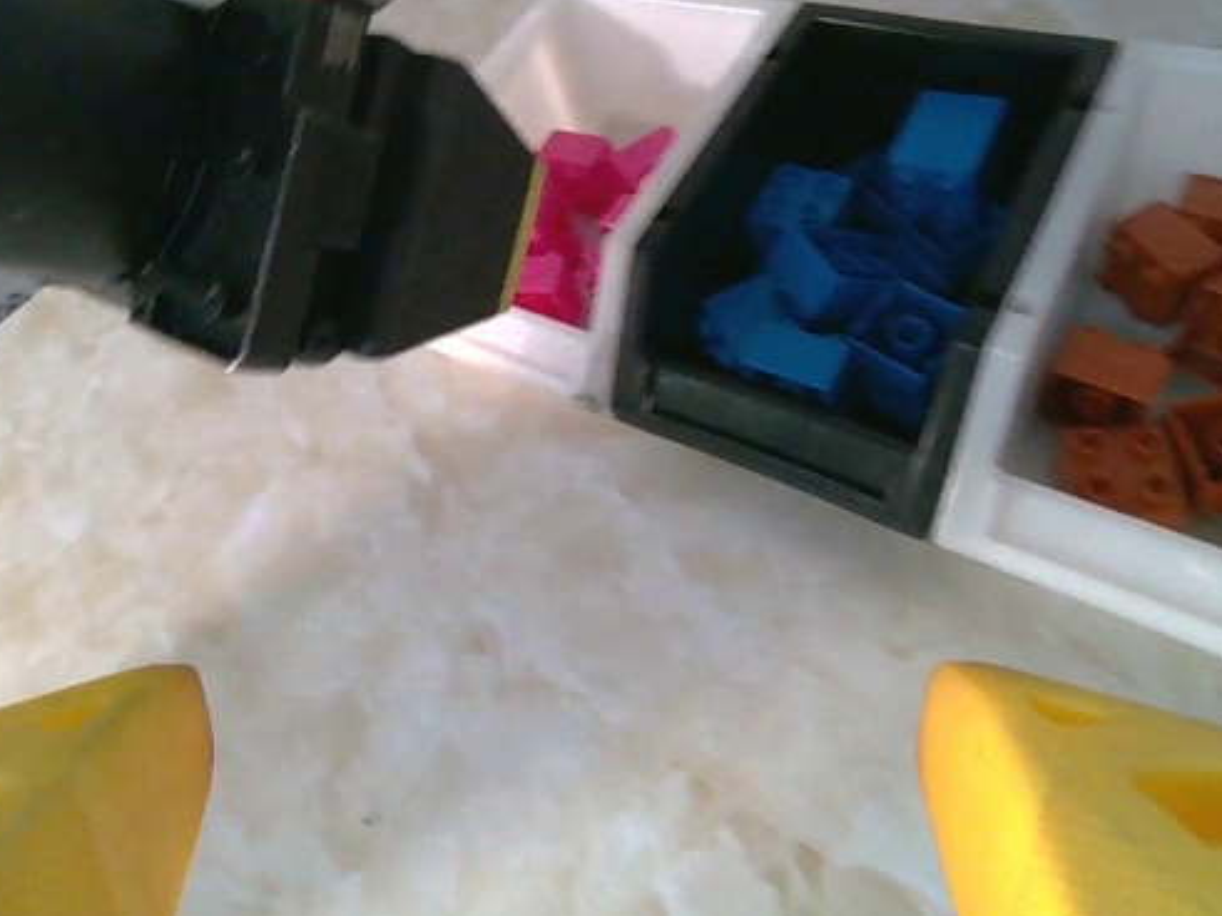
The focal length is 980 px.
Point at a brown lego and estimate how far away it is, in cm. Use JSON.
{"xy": [1161, 257], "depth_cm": 32.9}
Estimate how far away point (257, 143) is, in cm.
15.6
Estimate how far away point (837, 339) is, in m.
0.33
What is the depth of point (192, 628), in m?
0.39
